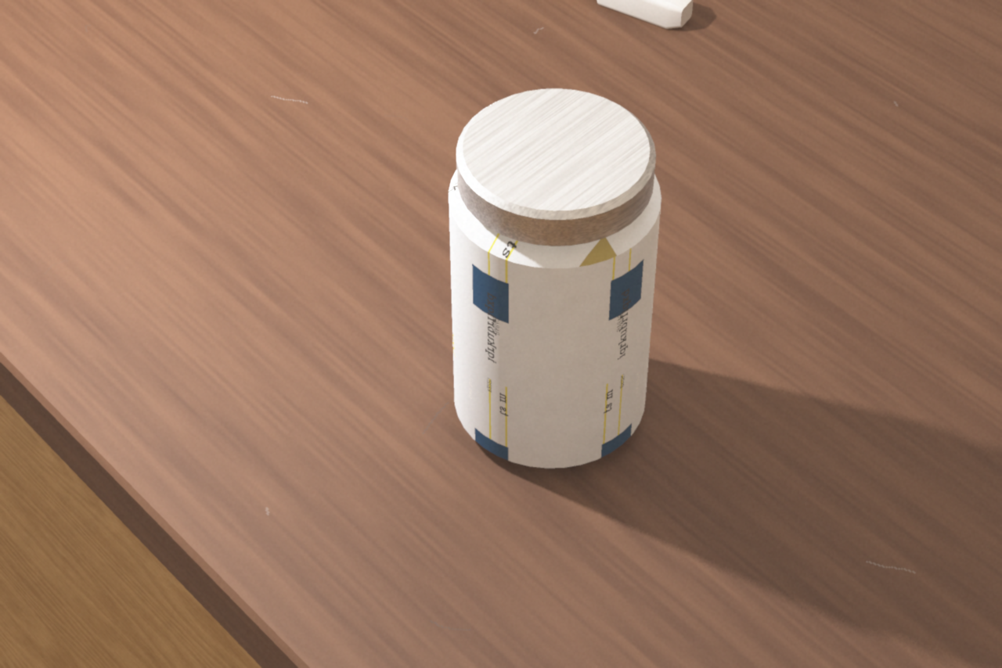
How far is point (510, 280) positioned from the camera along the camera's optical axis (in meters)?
0.606

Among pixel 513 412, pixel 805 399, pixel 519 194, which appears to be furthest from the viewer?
pixel 805 399

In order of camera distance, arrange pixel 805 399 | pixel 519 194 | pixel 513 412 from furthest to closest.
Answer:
pixel 805 399 → pixel 513 412 → pixel 519 194

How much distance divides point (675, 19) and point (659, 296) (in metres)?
0.167

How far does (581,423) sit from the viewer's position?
0.653 m

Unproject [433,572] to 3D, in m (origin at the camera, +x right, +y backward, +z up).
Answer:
(-0.023, -0.644, -0.080)

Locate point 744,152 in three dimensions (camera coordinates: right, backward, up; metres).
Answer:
(0.100, -0.793, 0.075)

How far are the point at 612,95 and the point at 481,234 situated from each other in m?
0.231

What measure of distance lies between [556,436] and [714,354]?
88 mm

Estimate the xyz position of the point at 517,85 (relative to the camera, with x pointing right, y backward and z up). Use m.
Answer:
(0.007, -0.824, 0.107)

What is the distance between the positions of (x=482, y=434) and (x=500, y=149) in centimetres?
11.2

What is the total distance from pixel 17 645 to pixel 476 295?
1.063 meters

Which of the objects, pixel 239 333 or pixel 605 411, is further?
pixel 239 333

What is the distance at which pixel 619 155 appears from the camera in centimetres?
60.5

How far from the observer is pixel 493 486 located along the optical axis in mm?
669

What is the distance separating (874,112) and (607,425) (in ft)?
0.756

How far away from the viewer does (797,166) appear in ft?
2.582

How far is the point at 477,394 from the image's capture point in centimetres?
65.7

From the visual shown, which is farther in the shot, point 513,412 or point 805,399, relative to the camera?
point 805,399

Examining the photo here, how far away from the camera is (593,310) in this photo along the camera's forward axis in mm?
614

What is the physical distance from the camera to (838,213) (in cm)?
76.7

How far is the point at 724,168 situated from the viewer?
786 millimetres
